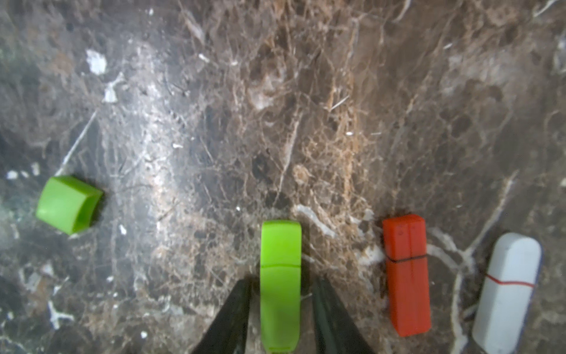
Please say distance from gripper finger tip until the red drive at (404, 230). Measure in cm. Tell me briefly.
Answer: Estimated at 6.1 cm.
Please say distance from gripper finger tip until the green usb drive at (280, 262). Measure in cm. Tell me briefly.
Answer: Estimated at 1.7 cm.
Please say distance from gripper finger tip until the small green cap at (69, 198). Measure in cm. Tell me briefly.
Answer: Estimated at 9.9 cm.
